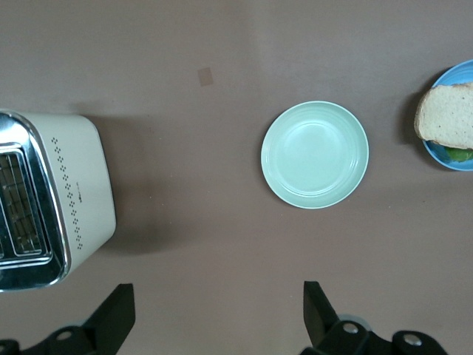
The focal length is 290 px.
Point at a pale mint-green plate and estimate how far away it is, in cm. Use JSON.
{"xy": [314, 151], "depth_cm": 54.1}
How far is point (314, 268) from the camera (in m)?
0.596
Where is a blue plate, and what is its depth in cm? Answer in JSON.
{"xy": [460, 74], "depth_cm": 51.9}
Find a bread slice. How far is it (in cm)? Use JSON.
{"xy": [444, 116], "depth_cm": 50.2}
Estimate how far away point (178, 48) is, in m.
0.510
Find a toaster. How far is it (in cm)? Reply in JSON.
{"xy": [58, 211], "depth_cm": 38.5}
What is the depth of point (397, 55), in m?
0.516
